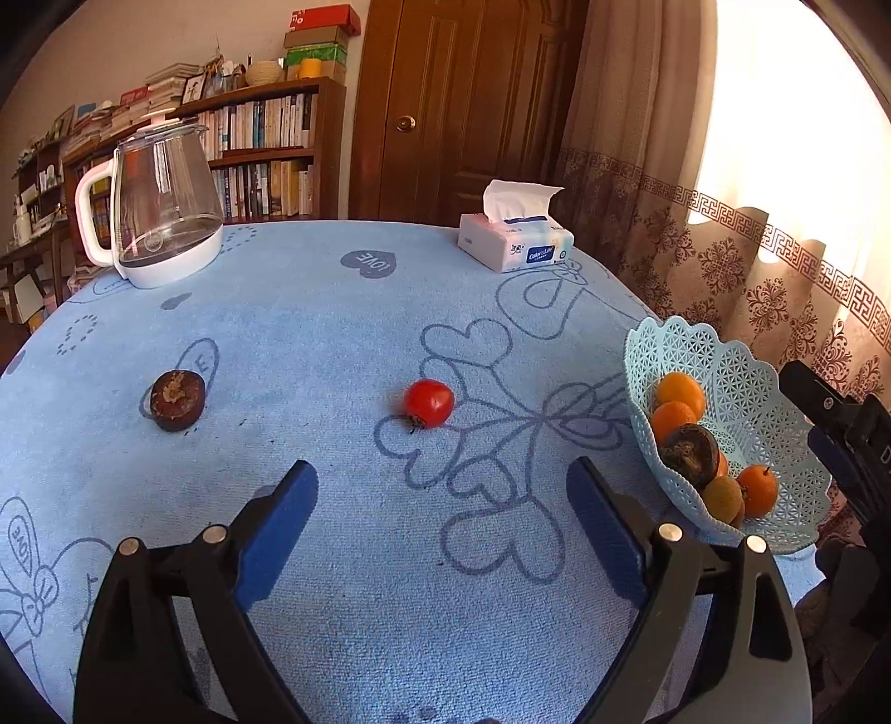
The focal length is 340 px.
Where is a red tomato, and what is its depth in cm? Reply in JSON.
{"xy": [429, 403], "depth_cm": 18.8}
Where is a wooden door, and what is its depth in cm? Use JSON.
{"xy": [461, 106], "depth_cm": 102.0}
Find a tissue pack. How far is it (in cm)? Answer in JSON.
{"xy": [514, 241], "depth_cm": 36.3}
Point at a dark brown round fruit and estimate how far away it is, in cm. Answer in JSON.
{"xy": [178, 400], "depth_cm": 16.0}
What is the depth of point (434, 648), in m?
0.105
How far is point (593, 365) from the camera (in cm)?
26.6
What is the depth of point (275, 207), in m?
1.074
